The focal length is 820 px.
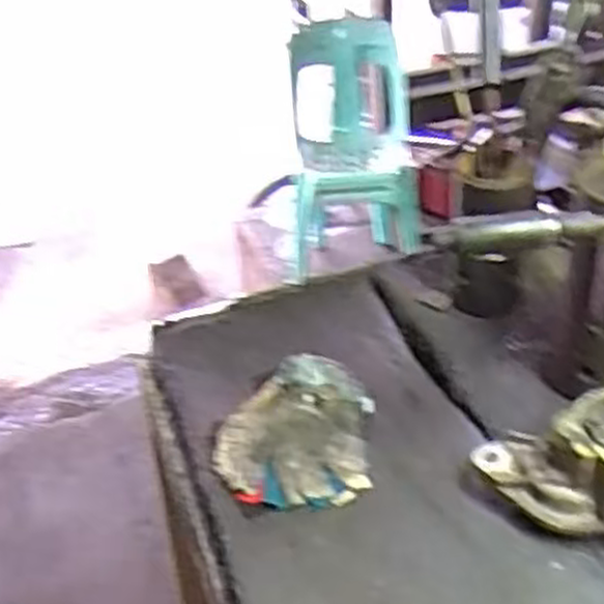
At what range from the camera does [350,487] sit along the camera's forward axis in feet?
2.502

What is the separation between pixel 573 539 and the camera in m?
0.677

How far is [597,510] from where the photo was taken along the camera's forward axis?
2.139ft

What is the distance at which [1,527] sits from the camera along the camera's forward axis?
1873 millimetres

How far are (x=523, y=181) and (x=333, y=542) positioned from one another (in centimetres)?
40.5

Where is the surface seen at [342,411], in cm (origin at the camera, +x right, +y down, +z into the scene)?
(4.1, 11.1, 82.7)

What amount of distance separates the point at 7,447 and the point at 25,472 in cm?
9.0

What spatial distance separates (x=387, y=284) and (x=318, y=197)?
181.9cm

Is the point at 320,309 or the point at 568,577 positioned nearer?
the point at 568,577

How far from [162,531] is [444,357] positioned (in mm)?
1096

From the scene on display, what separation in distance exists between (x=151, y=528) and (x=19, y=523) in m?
0.310

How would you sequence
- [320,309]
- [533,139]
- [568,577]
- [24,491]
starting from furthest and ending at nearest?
1. [24,491]
2. [320,309]
3. [533,139]
4. [568,577]

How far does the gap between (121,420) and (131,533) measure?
0.321m

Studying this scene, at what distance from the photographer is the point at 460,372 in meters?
0.884

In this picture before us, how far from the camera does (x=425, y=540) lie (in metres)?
0.705

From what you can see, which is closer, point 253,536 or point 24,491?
point 253,536

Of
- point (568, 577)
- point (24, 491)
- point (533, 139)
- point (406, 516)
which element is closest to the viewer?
point (568, 577)

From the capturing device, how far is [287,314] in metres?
0.989

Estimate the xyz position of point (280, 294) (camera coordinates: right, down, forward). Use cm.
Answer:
(-2.6, -0.9, 101.4)

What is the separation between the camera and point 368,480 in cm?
76.6

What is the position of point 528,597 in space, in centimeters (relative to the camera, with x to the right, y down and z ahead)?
(18.0, 23.4, 64.6)

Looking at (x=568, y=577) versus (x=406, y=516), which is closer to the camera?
(x=568, y=577)

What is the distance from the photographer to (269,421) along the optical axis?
0.830 m
